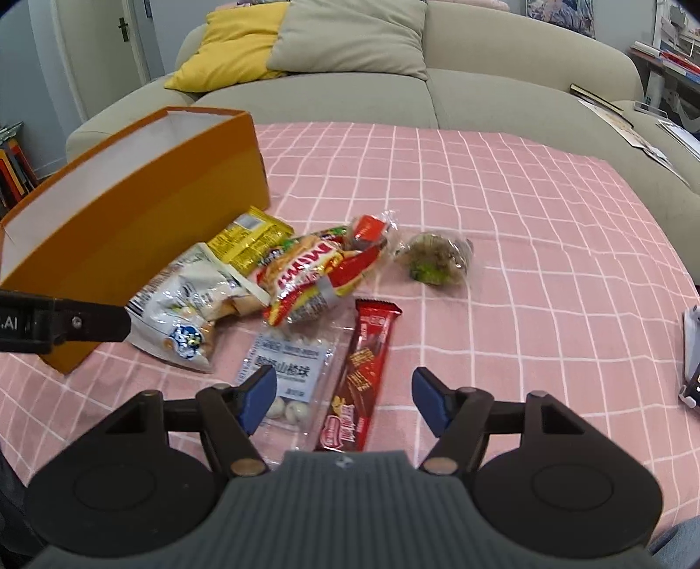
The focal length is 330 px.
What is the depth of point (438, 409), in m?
0.097
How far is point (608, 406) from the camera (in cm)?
17.5
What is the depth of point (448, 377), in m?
0.207
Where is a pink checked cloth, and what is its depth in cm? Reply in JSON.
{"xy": [524, 228], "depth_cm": 30.2}
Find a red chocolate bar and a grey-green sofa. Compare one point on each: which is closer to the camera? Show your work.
Red chocolate bar: at (364, 376), depth: about 19.9 cm
Grey-green sofa: at (481, 93), depth: about 63.2 cm
Compare the depths: 19.9 < 63.2
Closer: red chocolate bar
